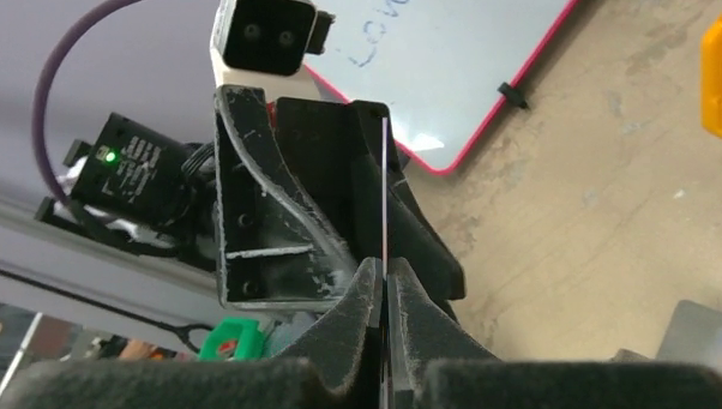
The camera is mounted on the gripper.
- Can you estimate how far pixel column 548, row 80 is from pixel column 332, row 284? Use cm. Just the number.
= 45.3
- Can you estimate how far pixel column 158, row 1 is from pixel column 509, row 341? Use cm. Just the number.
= 58.7
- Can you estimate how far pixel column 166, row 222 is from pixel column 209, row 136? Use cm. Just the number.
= 49.7
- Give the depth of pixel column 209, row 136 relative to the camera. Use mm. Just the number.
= 778
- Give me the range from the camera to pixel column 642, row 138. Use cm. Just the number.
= 41.7
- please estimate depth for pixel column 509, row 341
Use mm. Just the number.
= 458
